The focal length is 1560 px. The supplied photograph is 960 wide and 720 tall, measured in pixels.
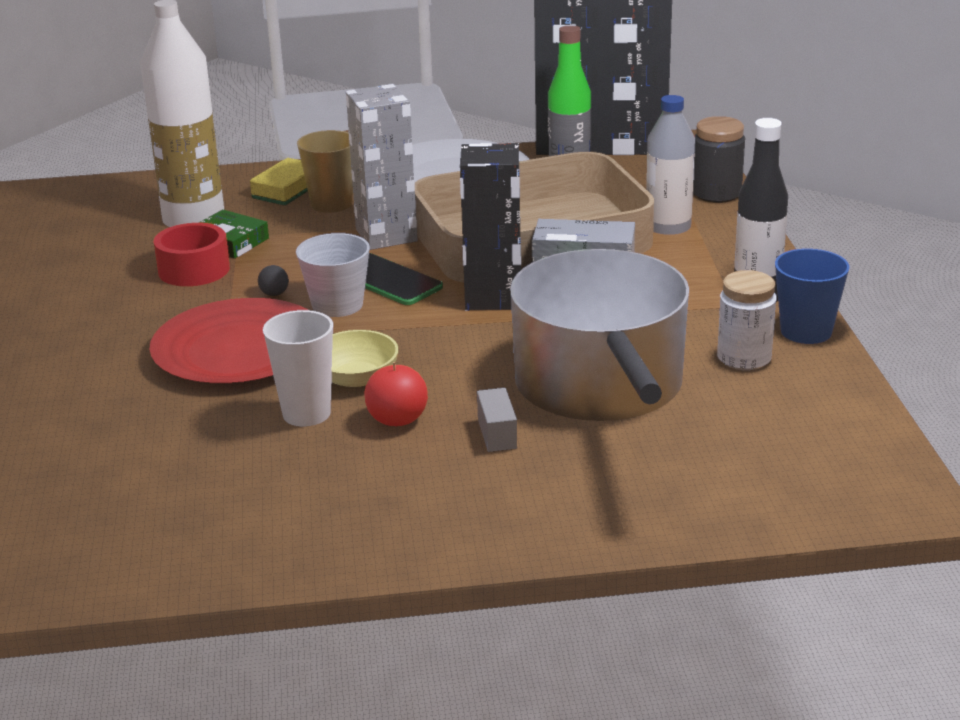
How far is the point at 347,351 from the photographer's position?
1.851 metres

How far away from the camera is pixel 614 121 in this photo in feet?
7.712

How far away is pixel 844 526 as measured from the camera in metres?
1.545

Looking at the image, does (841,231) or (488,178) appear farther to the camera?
(841,231)

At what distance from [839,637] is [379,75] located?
9.896 ft

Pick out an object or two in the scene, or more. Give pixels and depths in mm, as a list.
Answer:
- jar (746, 320): 1772 mm
- cup (301, 364): 1685 mm

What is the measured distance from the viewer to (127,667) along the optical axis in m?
2.800

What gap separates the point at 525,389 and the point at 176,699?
1.253 meters

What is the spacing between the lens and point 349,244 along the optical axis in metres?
1.978

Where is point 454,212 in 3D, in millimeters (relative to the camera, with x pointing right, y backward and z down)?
(-36, -2203, -208)

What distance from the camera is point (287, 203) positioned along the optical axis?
7.389ft

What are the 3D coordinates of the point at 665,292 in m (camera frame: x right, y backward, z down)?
(0.216, -1.814, -0.078)

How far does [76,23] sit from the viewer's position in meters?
5.074

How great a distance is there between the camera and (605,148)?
237.4 cm

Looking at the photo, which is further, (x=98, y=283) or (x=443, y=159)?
(x=443, y=159)

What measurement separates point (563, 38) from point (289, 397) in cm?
74.9

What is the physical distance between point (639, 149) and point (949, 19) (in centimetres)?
203.5

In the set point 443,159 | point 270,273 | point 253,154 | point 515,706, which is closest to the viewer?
point 270,273
